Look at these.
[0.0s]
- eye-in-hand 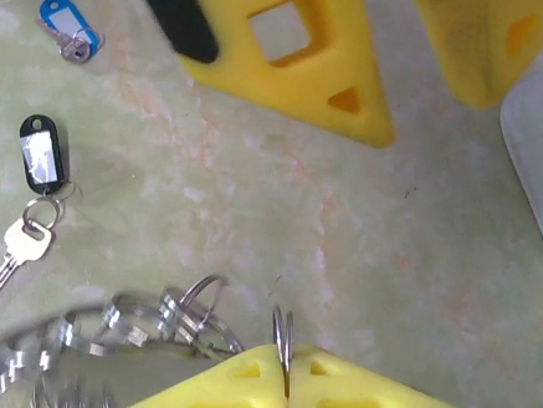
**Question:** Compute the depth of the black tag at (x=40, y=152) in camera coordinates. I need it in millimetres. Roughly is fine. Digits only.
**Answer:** 290

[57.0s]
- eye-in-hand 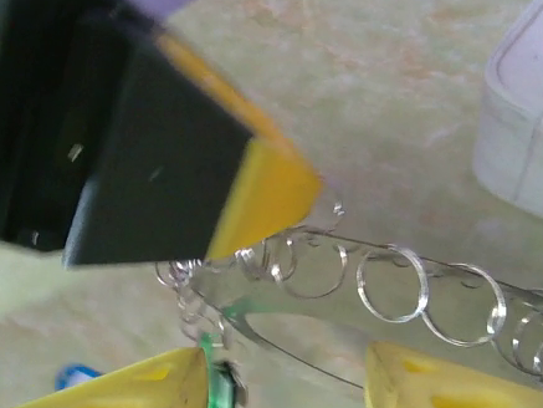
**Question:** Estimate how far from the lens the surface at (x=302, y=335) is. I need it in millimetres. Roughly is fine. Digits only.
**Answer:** 330

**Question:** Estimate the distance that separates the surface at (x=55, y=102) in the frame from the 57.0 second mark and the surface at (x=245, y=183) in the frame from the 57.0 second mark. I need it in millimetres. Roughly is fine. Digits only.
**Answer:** 47

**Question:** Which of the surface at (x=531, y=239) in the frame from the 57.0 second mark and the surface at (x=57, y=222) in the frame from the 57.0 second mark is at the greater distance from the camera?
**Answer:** surface at (x=531, y=239) in the frame from the 57.0 second mark

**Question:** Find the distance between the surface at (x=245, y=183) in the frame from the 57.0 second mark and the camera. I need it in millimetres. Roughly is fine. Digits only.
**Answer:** 119

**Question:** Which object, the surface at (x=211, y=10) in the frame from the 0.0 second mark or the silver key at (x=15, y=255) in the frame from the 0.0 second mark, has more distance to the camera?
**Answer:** silver key at (x=15, y=255) in the frame from the 0.0 second mark

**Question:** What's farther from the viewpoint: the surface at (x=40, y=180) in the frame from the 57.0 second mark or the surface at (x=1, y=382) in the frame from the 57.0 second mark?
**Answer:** surface at (x=1, y=382) in the frame from the 57.0 second mark

